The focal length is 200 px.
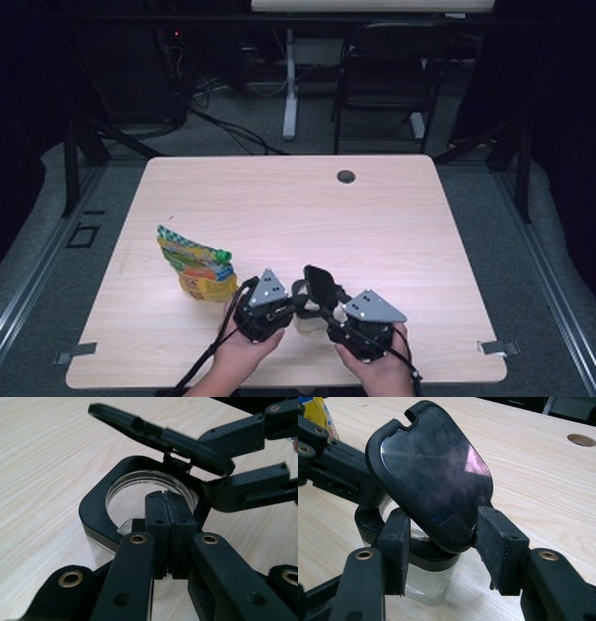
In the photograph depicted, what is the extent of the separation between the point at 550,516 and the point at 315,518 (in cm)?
28.0

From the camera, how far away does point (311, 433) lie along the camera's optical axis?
0.097 metres

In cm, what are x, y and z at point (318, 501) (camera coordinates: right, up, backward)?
(-16.1, 1.0, -23.7)

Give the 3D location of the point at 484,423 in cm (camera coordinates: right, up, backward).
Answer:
(7.7, 17.6, -42.7)

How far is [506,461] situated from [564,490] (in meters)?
0.094

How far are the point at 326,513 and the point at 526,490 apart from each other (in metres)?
0.261

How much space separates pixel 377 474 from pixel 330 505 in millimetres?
172

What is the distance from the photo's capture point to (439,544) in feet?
0.389

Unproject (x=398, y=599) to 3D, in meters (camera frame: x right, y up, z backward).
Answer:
(-0.042, -0.079, -0.172)

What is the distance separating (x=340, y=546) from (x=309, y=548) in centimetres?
3.1

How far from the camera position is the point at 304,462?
0.086 m

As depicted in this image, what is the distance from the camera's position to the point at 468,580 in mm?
191

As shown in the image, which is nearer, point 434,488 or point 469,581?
point 434,488

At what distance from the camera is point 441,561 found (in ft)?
0.404

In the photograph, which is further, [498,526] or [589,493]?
[589,493]

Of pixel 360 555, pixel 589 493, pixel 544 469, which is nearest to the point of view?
pixel 360 555

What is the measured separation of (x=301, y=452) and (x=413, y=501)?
56mm

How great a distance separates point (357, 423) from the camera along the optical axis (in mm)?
383

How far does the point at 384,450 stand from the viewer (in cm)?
10.4

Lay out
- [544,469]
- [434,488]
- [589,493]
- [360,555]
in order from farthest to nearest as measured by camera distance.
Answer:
[544,469]
[589,493]
[434,488]
[360,555]

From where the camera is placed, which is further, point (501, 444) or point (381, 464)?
point (501, 444)

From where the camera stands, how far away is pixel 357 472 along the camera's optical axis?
10.1cm

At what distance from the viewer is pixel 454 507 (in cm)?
12.5
